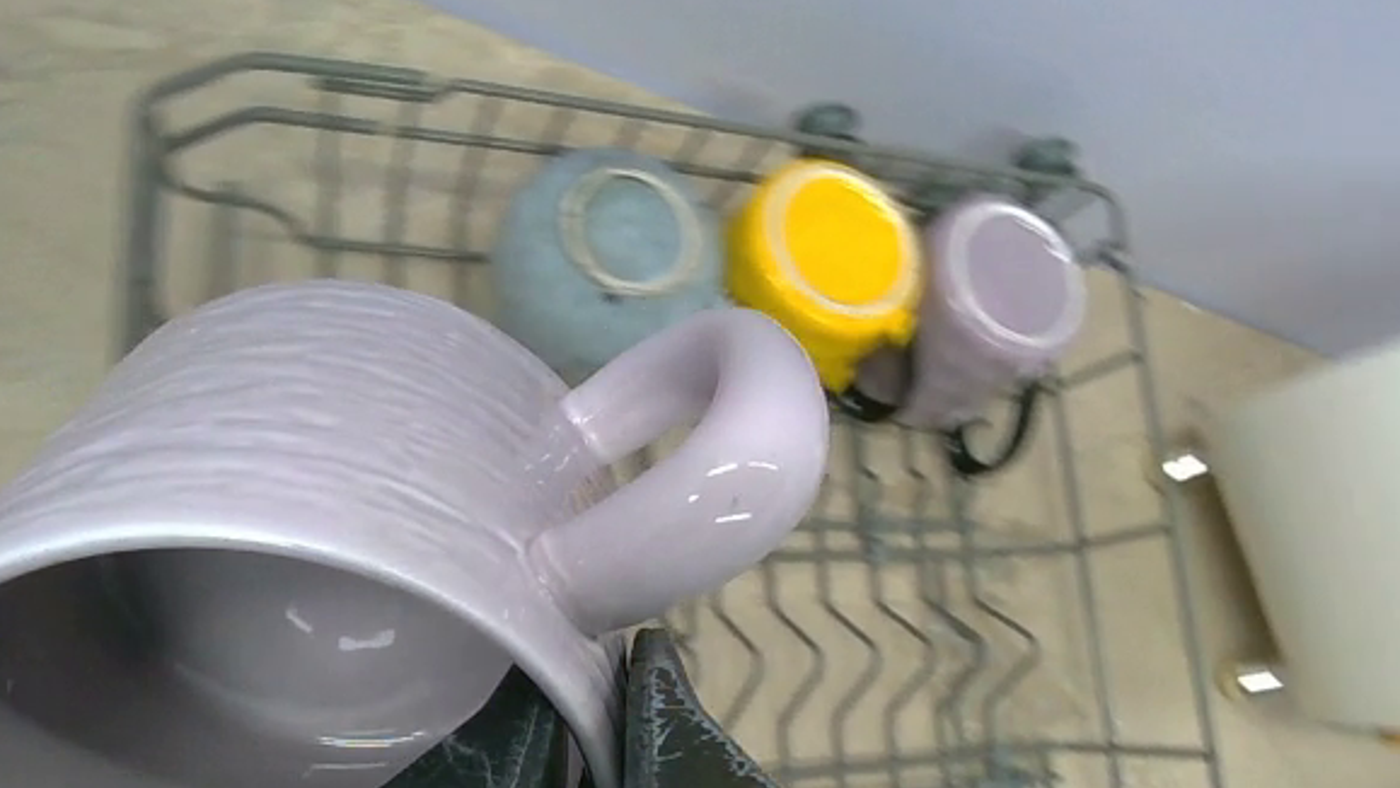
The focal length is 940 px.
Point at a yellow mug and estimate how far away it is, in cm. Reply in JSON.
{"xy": [825, 259], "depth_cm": 38.8}
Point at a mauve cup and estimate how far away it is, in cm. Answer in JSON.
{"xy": [332, 506], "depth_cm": 9.7}
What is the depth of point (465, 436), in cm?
11.9
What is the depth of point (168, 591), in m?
0.15
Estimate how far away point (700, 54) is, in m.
0.46
